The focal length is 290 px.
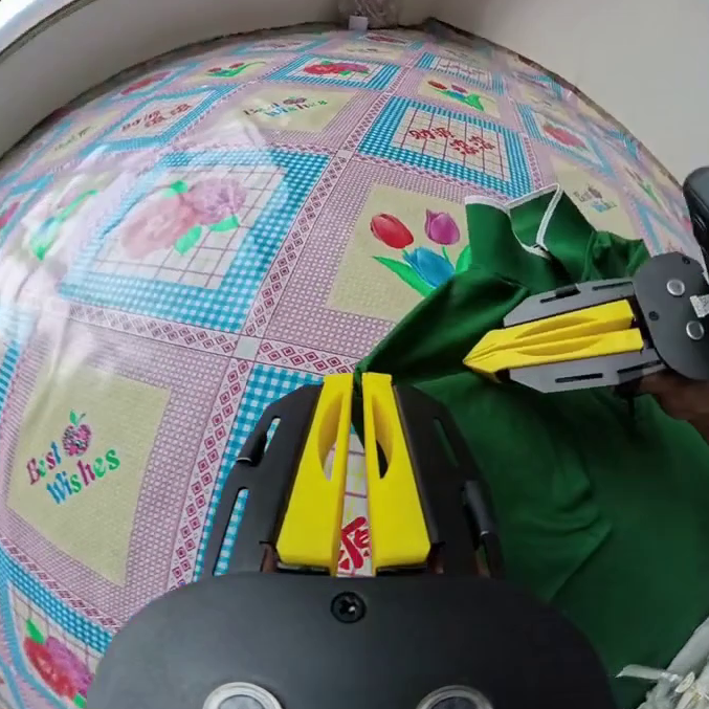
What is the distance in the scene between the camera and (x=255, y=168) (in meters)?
0.36

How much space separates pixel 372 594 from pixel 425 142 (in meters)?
0.56

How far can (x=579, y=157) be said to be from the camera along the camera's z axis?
53.3 centimetres

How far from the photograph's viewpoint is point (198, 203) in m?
0.33

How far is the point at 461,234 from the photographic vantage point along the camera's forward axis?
346 millimetres

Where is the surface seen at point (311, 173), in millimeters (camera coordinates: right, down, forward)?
(-58, -247, 363)

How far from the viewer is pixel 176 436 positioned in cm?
23.4

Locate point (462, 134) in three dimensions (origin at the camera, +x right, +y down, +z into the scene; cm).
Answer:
(20.0, -42.2, 45.8)

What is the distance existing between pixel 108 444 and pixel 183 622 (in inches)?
11.12

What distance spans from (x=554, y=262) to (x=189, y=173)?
530 mm

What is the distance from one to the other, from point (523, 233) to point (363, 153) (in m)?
0.26

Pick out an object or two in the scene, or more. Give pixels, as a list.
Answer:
- white wall [648,38]
- t-shirt [585,488]

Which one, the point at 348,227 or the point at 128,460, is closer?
the point at 128,460

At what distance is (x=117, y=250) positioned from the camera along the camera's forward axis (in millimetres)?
301

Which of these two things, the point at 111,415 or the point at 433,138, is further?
the point at 433,138

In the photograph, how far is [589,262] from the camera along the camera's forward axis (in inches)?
13.21

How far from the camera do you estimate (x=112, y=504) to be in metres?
0.20

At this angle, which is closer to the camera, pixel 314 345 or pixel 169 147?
pixel 314 345
